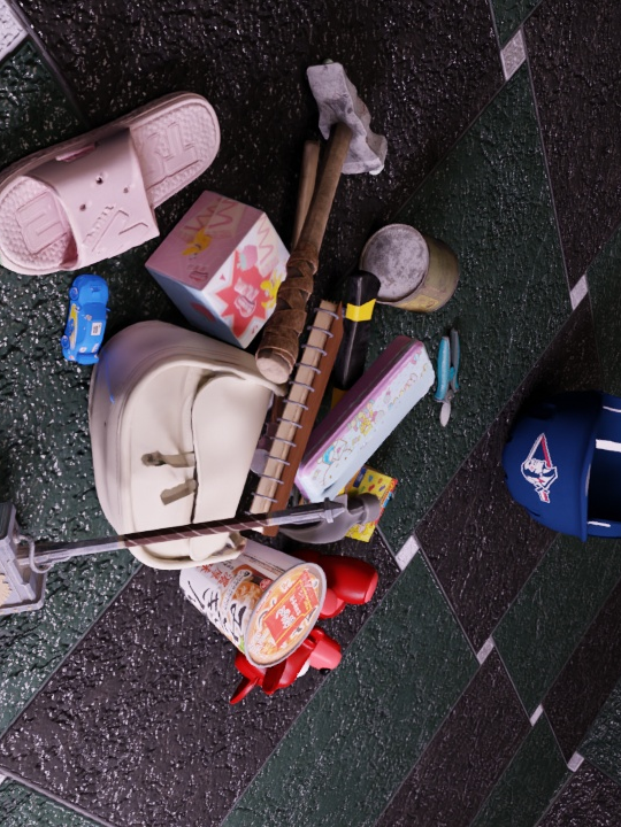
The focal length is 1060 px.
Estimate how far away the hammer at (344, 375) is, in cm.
117.8
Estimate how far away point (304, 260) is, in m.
0.935
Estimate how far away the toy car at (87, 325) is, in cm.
88.2
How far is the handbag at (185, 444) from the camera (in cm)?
95.8
